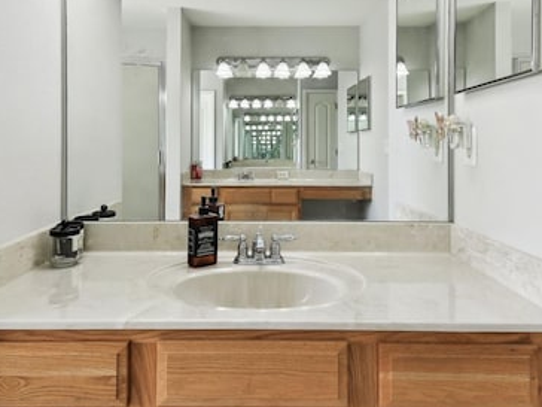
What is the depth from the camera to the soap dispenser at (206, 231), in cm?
135.8
